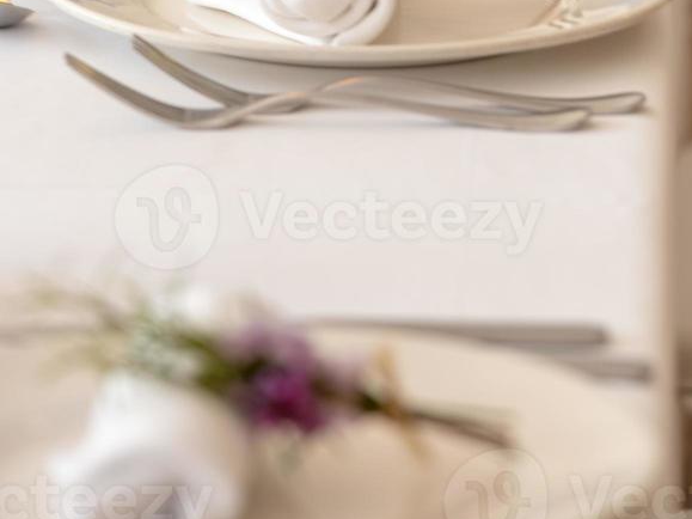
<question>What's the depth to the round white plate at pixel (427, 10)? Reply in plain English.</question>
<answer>The estimated depth of the round white plate at pixel (427, 10) from the camera is 107.2 cm.</answer>
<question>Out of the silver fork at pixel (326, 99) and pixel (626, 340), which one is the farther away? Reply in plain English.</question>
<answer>Measured from the camera, the farther of the silver fork at pixel (326, 99) and pixel (626, 340) is the silver fork at pixel (326, 99).</answer>
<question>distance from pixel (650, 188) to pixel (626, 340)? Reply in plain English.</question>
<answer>Pixel (626, 340) lies at a distance from pixel (650, 188) of about 9.9 cm.</answer>
